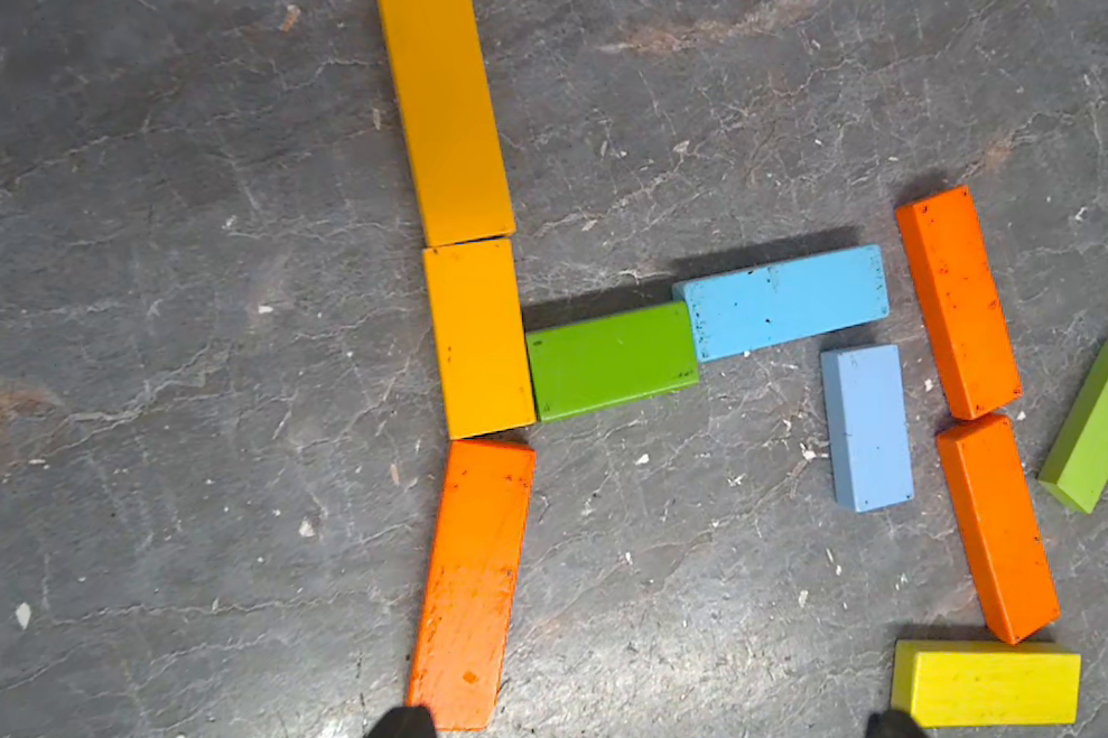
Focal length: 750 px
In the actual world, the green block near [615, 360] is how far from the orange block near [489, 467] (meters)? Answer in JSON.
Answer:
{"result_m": 0.055}
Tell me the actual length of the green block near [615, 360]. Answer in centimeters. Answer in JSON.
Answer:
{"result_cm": 5.9}
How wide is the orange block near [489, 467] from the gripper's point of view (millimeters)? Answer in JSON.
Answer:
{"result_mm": 28}
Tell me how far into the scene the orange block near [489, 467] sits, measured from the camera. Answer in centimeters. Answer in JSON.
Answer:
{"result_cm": 25.1}
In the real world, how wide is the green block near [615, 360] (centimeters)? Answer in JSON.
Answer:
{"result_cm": 2.9}
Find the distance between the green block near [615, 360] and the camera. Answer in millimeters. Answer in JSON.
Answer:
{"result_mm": 265}
